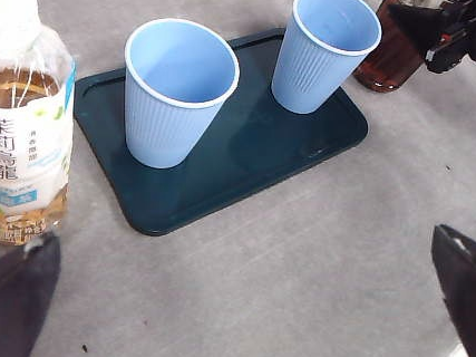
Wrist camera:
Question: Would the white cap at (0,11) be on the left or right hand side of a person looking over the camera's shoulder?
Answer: left

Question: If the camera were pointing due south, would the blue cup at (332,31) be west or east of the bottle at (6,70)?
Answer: west

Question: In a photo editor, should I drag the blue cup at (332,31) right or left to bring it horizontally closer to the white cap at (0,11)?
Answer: left

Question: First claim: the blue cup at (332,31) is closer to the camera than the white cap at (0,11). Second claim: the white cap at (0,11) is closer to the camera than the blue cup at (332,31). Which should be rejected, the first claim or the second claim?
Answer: the first claim

